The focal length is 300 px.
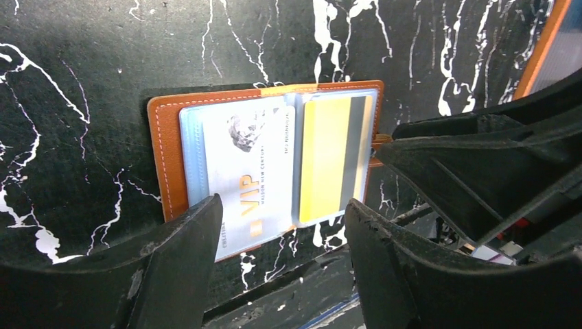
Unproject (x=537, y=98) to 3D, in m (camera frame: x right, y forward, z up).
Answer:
(0.143, 0.166, 0.039)

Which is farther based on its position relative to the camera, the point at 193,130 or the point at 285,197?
the point at 285,197

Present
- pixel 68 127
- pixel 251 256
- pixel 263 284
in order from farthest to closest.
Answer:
1. pixel 263 284
2. pixel 251 256
3. pixel 68 127

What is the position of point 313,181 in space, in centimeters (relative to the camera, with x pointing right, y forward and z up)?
(1.9, 19.7, -0.9)

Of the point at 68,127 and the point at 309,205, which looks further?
the point at 309,205

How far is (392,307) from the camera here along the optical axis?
0.084m

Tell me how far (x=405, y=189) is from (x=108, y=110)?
257 millimetres

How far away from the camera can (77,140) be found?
0.424 ft

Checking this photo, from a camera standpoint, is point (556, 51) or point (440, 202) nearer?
point (440, 202)

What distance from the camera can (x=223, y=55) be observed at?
150mm

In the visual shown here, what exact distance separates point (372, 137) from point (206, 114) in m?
0.121

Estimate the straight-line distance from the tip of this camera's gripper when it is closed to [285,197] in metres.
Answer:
0.042

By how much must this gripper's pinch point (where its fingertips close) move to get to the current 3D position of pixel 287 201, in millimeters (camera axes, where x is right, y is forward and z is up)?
(3, 44, -5)

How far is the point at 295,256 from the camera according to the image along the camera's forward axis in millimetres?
237

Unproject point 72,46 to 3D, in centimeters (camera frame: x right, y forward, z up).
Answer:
(-8.5, 11.7, 4.8)

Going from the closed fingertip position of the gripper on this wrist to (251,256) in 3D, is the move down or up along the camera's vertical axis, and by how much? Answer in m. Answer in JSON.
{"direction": "down", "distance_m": 0.046}

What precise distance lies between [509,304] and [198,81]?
0.145m

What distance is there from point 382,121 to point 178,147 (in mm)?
159

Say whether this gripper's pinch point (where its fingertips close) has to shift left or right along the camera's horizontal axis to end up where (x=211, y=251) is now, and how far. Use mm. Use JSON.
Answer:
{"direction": "left", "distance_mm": 31}

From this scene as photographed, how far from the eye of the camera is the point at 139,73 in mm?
133

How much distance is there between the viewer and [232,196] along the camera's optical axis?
6.62 inches

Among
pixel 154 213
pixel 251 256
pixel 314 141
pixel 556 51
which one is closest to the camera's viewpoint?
pixel 154 213

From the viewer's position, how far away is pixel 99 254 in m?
0.079

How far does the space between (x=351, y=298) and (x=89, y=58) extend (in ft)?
0.989

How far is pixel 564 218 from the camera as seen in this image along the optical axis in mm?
139

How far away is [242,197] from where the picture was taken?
0.564ft

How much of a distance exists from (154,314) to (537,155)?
0.167 metres
